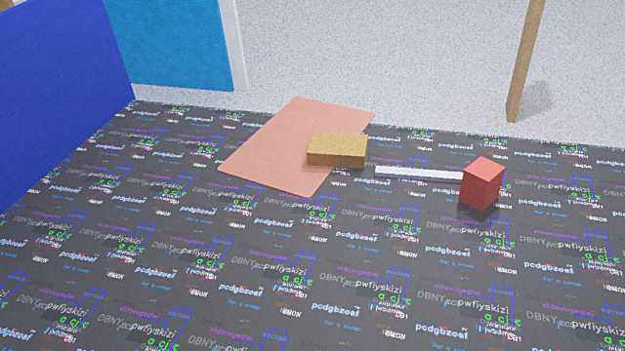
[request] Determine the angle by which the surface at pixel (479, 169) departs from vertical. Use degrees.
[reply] 90
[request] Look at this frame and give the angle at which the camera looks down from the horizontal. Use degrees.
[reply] 38
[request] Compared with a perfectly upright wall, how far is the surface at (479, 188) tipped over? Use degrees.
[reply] 0
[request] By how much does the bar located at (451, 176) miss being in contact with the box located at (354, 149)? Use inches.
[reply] 1.1
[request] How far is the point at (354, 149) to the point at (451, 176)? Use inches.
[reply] 9.1
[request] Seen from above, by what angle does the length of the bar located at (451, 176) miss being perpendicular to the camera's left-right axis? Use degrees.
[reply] 75
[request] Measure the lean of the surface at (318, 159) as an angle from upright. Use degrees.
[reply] 0
